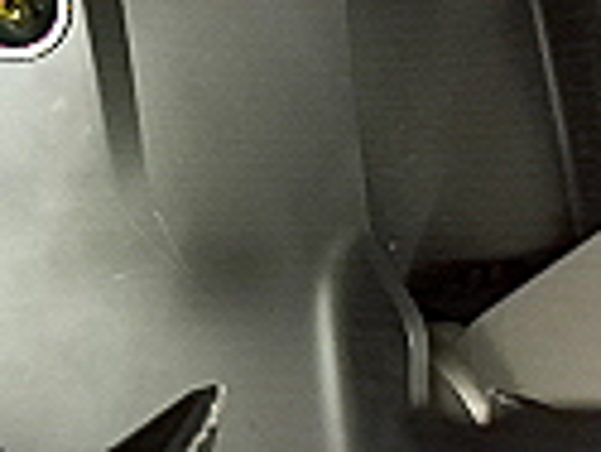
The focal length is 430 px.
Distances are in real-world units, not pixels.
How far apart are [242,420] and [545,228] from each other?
262 mm

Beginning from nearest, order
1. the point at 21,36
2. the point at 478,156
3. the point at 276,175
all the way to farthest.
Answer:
the point at 21,36
the point at 276,175
the point at 478,156

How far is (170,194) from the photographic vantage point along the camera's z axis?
0.224 meters

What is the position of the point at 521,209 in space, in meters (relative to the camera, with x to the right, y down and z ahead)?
(0.164, -0.012, 0.330)

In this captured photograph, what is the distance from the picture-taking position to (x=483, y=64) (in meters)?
0.327

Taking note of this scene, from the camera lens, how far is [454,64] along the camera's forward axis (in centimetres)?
32.1

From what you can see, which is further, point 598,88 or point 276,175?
point 598,88

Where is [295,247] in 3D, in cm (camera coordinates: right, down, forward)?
(-0.3, 1.2, 24.5)

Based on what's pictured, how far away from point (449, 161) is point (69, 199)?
245 mm

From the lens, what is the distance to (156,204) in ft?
0.726

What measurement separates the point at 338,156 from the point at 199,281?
0.107 meters

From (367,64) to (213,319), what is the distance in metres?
0.198

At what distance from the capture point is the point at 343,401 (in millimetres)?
248

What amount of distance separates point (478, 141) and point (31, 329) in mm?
307

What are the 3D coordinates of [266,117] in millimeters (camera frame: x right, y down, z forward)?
(-19, -60, 241)

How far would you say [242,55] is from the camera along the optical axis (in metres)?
0.237

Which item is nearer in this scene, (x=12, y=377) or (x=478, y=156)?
(x=12, y=377)

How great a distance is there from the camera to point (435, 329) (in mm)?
237

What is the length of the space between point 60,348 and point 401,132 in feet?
0.808

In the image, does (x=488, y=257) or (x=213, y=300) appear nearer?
(x=213, y=300)

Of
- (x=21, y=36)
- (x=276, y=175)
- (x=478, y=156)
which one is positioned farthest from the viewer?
(x=478, y=156)

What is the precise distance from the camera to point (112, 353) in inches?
8.44

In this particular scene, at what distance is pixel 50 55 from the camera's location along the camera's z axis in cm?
19.8
